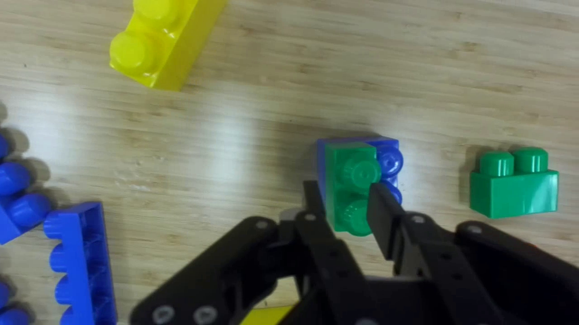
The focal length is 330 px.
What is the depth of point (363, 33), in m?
0.30
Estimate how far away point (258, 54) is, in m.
0.30
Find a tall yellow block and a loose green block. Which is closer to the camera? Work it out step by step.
Tall yellow block: pixel (190, 45), depth ≈ 25.4 cm
Loose green block: pixel (514, 194), depth ≈ 30.6 cm
Comparison: 25.4 < 30.6
Answer: tall yellow block
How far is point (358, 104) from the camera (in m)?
0.31
